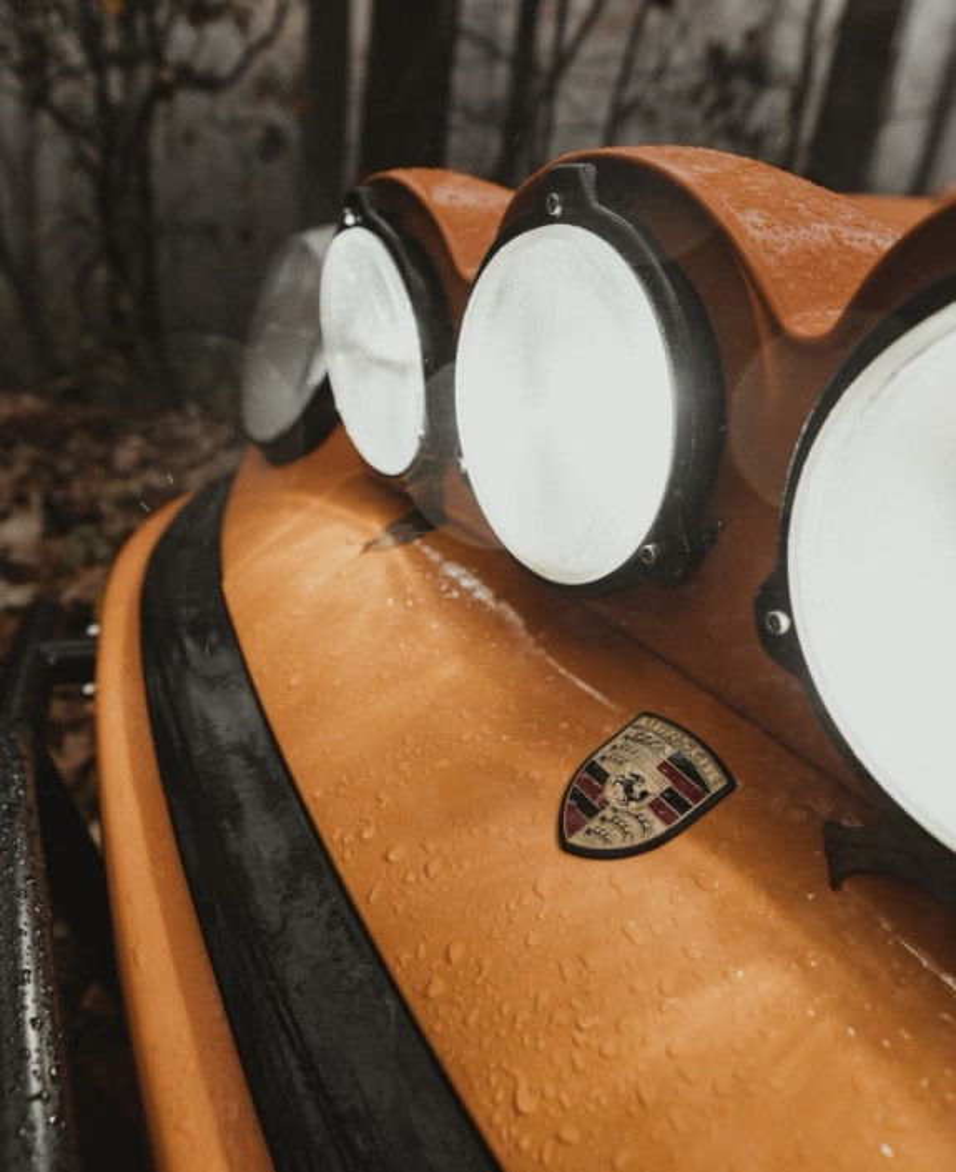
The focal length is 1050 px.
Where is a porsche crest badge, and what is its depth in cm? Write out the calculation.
Location: (640, 790)
Endpoints: (561, 837), (709, 750)
Span in the image = sqrt((709 - 561)^2 + (837 - 750)^2) = 172 px
True span: about 6.0 cm
Depth = focal length * true span / span in the image = 1050 * 6.0 / 172 = 36.6 cm
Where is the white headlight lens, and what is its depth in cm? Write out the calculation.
Location: (566, 404)
Endpoints: (549, 225), (579, 584)
Span in the image = sqrt((579 - 549)^2 + (584 - 225)^2) = 360 px
True span: about 13.6 cm
Depth = focal length * true span / span in the image = 1050 * 13.6 / 360 = 39.7 cm
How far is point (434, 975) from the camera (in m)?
0.335
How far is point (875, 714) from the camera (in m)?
0.316
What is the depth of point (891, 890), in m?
0.328
